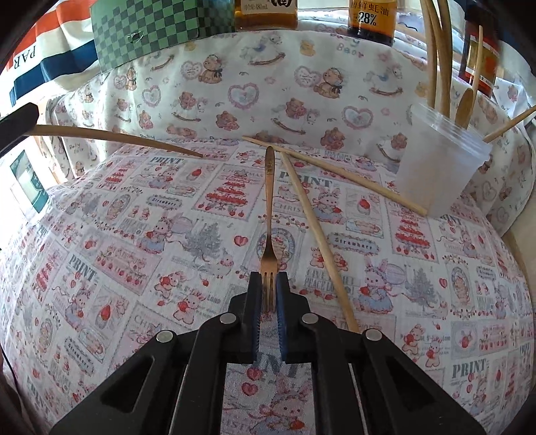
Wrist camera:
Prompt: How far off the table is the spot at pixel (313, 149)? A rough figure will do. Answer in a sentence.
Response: The spot at pixel (313, 149) is 0cm above the table.

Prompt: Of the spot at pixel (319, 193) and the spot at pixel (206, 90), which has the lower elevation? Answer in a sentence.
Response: Of the spot at pixel (319, 193) and the spot at pixel (206, 90), the spot at pixel (319, 193) is lower.

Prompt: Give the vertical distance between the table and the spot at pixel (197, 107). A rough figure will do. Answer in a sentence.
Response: Measured up from the table, the spot at pixel (197, 107) is at 5cm.

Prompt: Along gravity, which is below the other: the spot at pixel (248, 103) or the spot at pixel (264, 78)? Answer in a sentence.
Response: The one that's lower is the spot at pixel (248, 103).

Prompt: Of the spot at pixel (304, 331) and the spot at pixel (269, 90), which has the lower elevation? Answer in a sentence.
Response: Of the spot at pixel (304, 331) and the spot at pixel (269, 90), the spot at pixel (304, 331) is lower.

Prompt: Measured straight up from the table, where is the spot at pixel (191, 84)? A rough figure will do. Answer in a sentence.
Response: The spot at pixel (191, 84) is 9cm above the table.

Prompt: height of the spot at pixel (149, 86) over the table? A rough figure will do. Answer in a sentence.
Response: Measured up from the table, the spot at pixel (149, 86) is at 9cm.

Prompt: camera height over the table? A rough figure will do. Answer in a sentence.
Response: The camera is 13cm above the table.

